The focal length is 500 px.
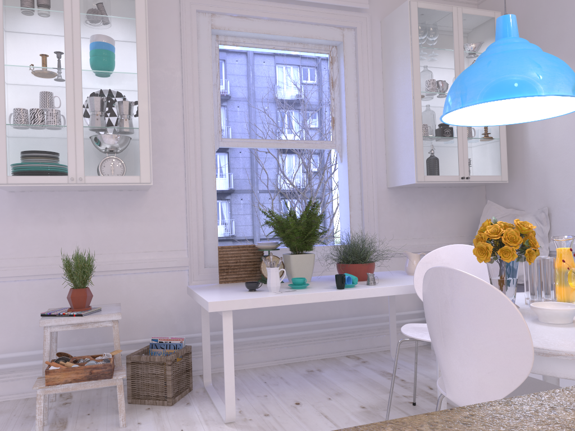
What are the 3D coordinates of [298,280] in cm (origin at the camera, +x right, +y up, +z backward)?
(6, -36, -274)

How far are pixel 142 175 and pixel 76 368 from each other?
1.10 m

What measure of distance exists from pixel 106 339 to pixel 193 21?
2199 millimetres

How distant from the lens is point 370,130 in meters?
3.84

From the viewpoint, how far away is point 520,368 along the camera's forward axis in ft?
4.07

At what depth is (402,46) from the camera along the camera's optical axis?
3.63 m

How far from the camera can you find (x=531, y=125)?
3719mm

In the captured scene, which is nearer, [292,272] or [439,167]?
[292,272]

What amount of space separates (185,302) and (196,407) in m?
0.81

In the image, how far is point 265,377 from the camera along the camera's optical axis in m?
3.20

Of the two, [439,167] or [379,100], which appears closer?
[439,167]

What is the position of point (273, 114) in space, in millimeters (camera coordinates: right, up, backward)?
(-108, 758, -3745)

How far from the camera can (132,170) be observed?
2877 millimetres

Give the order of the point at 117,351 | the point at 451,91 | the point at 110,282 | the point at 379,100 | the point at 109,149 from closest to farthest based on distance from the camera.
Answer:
the point at 451,91, the point at 117,351, the point at 109,149, the point at 110,282, the point at 379,100

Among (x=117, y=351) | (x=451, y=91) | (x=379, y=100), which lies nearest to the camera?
(x=451, y=91)

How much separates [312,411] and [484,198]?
98.4 inches

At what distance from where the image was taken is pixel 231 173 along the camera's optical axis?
6893 mm

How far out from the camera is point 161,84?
131 inches

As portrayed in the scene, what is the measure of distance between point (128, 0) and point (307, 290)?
6.45 ft

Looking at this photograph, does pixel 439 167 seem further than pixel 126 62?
Yes

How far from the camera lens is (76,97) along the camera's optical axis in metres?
2.79

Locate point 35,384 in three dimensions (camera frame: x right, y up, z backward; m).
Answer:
(-1.20, -0.81, -2.38)

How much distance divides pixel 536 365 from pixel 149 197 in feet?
8.41
